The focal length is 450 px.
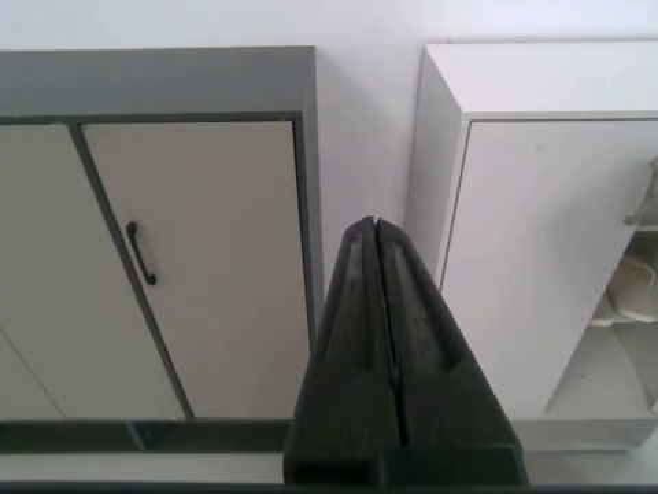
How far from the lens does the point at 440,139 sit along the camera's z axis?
60.1 centimetres

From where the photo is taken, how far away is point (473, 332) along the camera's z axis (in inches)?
28.24

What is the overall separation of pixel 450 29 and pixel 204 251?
0.489m

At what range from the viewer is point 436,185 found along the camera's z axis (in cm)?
62.3

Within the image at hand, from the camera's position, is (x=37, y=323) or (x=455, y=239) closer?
(x=455, y=239)

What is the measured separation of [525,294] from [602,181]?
7.70 inches

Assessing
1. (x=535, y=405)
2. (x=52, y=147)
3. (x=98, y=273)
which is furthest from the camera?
(x=535, y=405)

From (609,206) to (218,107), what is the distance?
48.5 cm

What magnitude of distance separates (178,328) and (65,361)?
0.237 m

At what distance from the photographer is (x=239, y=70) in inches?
24.19

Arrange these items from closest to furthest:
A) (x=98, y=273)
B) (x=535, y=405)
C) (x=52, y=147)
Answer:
(x=52, y=147) → (x=98, y=273) → (x=535, y=405)

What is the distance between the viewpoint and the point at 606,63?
24.14 inches

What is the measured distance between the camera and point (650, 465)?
0.956 m

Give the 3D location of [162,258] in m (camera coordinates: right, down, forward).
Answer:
(-0.226, 0.016, 0.631)

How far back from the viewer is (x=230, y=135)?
0.512 metres

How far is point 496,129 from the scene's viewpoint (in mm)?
501

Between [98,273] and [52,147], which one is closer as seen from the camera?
[52,147]

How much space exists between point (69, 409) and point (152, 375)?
0.756 feet

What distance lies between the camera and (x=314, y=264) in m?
0.666

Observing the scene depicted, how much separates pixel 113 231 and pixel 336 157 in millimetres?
398

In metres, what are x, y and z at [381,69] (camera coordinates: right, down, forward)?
(0.084, -0.282, 0.735)

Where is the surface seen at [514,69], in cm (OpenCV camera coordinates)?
(24.3, -23.3, 60.2)
